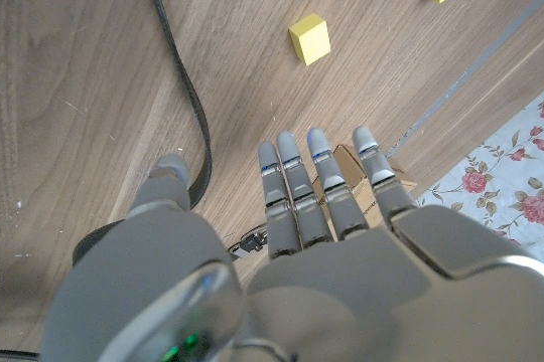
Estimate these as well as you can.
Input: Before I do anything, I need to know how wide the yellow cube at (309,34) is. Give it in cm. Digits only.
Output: 3
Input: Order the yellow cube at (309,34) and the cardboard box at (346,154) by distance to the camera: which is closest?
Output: yellow cube
